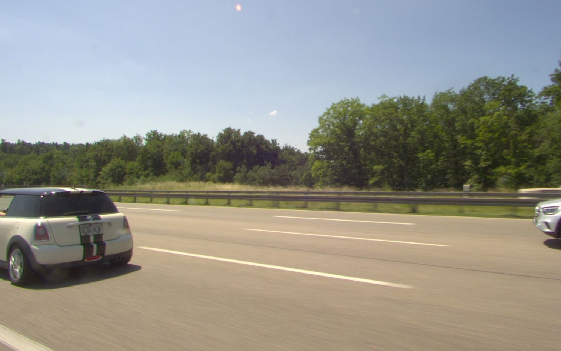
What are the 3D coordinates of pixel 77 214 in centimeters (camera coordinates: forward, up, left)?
(498, -50, 266)

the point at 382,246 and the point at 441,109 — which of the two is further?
the point at 441,109

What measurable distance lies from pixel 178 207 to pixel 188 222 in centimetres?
845

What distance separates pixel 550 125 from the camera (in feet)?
143

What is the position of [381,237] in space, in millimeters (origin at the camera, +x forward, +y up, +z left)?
(9495, -1593, -2697)

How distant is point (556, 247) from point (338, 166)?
5407 centimetres

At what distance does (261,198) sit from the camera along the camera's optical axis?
70.5 ft

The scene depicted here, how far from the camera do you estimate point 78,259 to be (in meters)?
4.78

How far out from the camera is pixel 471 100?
5189 centimetres

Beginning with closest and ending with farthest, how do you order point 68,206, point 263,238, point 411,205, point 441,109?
point 68,206 → point 263,238 → point 411,205 → point 441,109

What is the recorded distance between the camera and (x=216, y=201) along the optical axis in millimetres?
27519

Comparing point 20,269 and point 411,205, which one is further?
point 411,205

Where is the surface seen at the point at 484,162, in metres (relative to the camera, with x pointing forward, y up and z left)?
(47.00, 1.67, -27.44)

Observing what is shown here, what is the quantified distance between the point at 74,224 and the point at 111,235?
1.53ft

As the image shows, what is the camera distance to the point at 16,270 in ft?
18.8

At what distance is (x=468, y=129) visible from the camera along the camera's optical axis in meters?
48.8

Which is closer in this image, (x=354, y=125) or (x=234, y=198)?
(x=234, y=198)

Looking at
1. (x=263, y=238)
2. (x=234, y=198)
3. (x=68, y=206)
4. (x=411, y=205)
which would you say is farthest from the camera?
(x=234, y=198)

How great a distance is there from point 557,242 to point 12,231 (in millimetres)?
11127

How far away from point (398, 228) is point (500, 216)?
608cm

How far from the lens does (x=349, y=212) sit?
1734 cm

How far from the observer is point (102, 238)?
198 inches

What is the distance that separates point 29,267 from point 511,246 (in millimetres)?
9373
